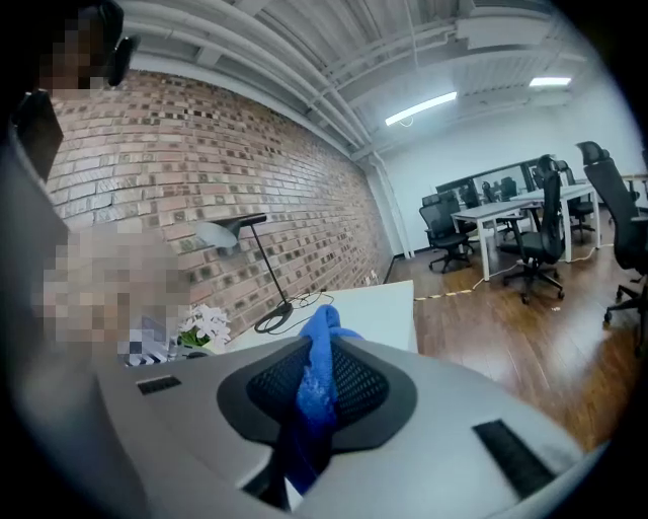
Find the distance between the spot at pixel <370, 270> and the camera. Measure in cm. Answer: The camera is 195.3 centimetres from the spot at pixel <370, 270>.
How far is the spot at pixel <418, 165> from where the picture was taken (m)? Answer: Its depth is about 2.697 metres.
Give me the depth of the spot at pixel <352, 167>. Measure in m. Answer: Maybe 2.610 metres.
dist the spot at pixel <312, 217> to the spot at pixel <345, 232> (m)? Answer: Looks like 0.548 metres.
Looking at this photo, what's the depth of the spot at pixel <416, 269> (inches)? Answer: It's about 99.1 inches away.
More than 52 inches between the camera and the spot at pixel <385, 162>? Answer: Yes.
